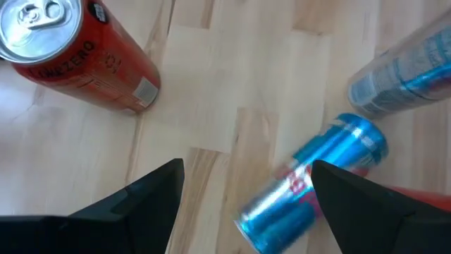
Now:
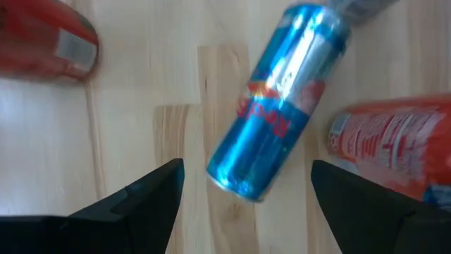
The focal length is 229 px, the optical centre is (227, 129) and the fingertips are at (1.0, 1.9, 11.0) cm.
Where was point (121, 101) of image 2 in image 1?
[163, 136]
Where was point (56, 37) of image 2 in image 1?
[139, 82]
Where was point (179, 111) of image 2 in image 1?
[209, 156]
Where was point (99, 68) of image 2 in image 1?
[153, 106]
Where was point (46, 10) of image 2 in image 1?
[139, 64]
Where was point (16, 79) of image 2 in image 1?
[97, 105]
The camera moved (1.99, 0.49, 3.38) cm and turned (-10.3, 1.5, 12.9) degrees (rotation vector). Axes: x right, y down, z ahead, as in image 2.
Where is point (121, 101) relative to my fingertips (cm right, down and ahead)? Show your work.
Match in image 1: (163, 136)
Lens distortion: small
With the camera's turn undone = (163, 136) rotated by (10.3, -1.5, -12.9) degrees = (155, 110)
Shift in x = 155 - 121 = 34 px
Pixels from centre = 155 - 227 = -72 px
Depth = (focal length × move right - pixels from centre × move ahead) / shift = (229 × 1.99 - (-72) × 3.38) / 34 = (455.71 - (-243.36)) / 34 = 699.07 / 34 = 20.6 cm
Right of the camera = (x - centre x) × depth / focal length = (121 - 227) × 20.6 / 229 = -9.5 cm
Down from the camera = (y - centre y) × depth / focal length = (101 - 129) × 20.6 / 229 = -2.5 cm
Offset = (right, down, depth) - fingertips = (-9.5, -2.5, 20.6) - (1.0, 1.9, 11.0) = (-10.5, -4.4, 9.6) cm
Is that point where the fingertips would close? no
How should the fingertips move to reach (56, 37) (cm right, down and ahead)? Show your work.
Match in image 1: (139, 82)
Lens distortion: small
With the camera's turn undone = (139, 82) rotated by (10.3, -1.5, -12.9) degrees = (114, 60)
Shift in x = 114 - 56 = 58 px
Pixels from centre = 114 - 227 = -113 px
Depth = (focal length × move right - pixels from centre × move ahead) / shift = (229 × 1.99 - (-113) × 3.38) / 58 = (455.71 - (-381.94)) / 58 = 837.65 / 58 = 14.4 cm
Right of the camera ≈ -10.9 cm
Down from the camera ≈ -5.9 cm
Offset = (right, down, depth) - fingertips = (-10.9, -5.9, 14.4) - (1.0, 1.9, 11.0) = (-11.9, -7.8, 3.4) cm
Is that point where the fingertips would close? no
